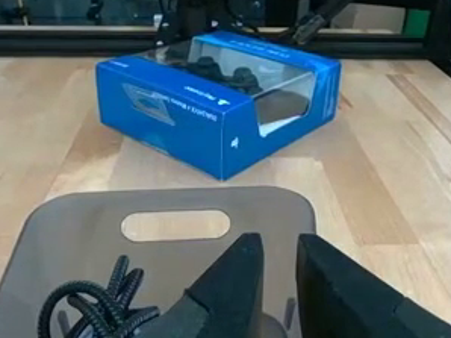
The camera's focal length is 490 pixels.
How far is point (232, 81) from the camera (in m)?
0.494
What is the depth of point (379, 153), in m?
0.480
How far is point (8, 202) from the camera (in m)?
0.389
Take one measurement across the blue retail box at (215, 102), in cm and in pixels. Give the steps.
Actual size ≈ 22.3 cm
Opposite edges: (97, 72), (312, 128)
Size in pixels = √((312 - 97)² + (128 - 72)²) = 222 px
